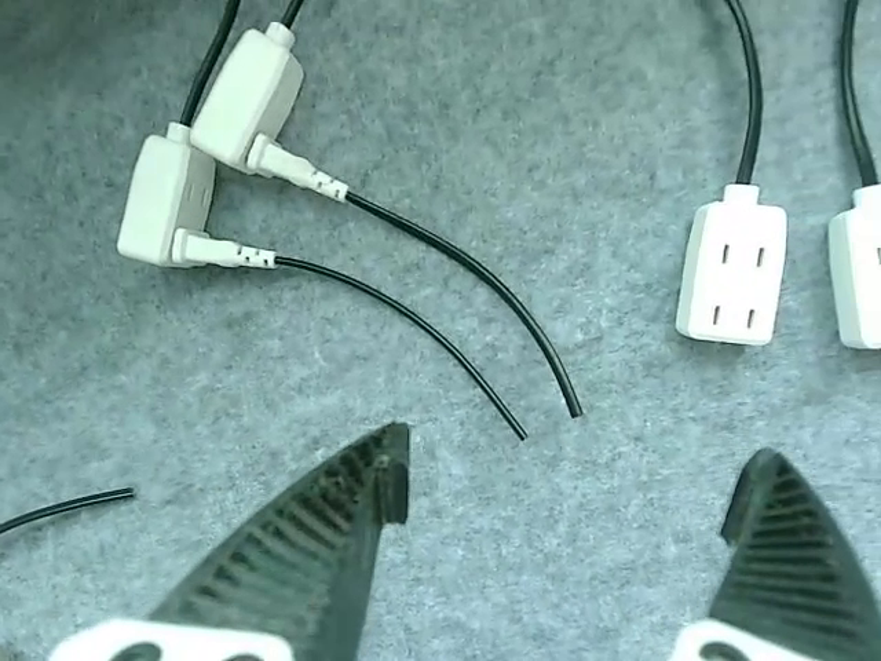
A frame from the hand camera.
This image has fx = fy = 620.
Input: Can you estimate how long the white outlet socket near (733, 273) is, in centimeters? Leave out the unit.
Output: 5.7
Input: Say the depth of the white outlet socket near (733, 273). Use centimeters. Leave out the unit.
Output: 22.0
